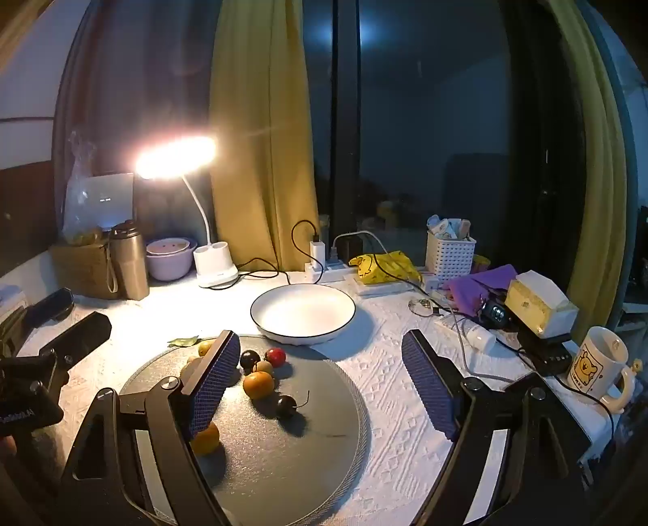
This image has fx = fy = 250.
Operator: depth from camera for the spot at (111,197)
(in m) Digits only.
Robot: 0.488
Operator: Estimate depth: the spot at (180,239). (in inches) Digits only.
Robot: 23.8
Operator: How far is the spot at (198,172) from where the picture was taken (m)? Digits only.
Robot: 0.522
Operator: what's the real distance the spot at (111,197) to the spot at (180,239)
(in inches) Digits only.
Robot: 9.8
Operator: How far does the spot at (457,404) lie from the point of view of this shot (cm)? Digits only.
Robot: 6.1
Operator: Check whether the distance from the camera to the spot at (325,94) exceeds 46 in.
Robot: No.
